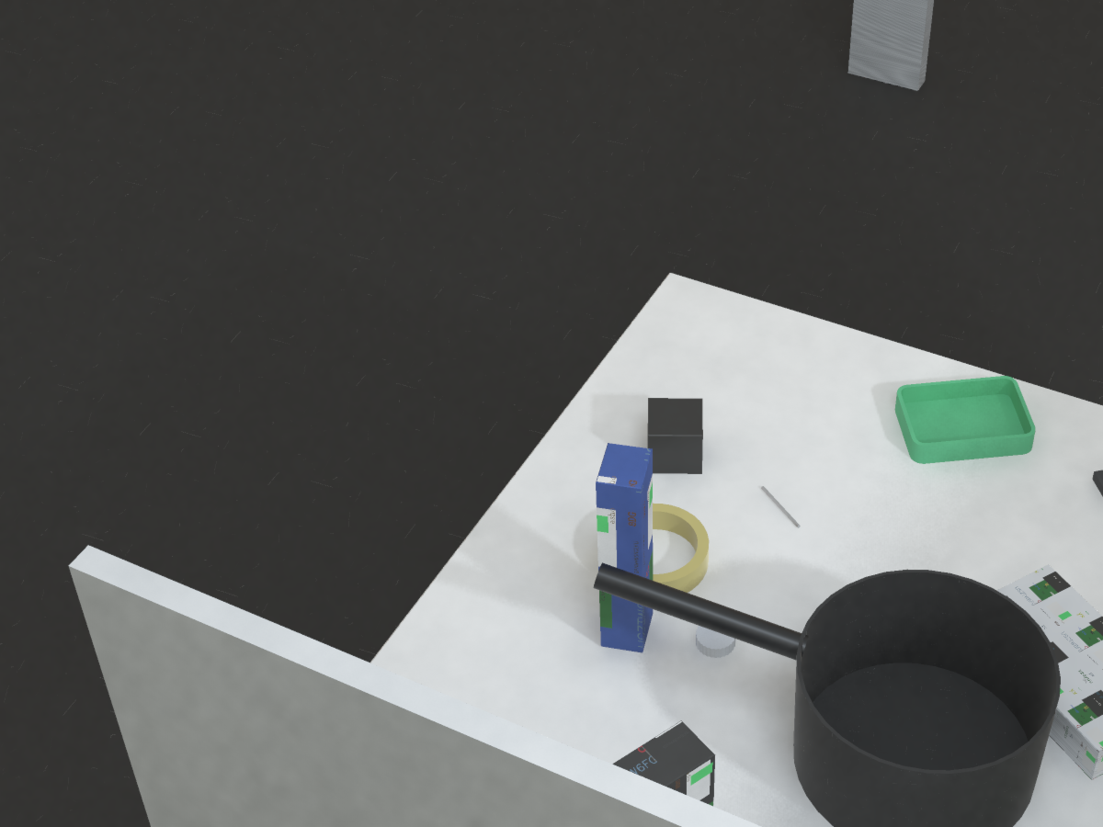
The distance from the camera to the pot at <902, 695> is 1.6 metres.
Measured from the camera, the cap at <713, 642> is 1.6 metres away.
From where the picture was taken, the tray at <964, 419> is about 1.8 metres away.
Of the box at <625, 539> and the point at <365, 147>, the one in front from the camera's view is the box at <625, 539>.
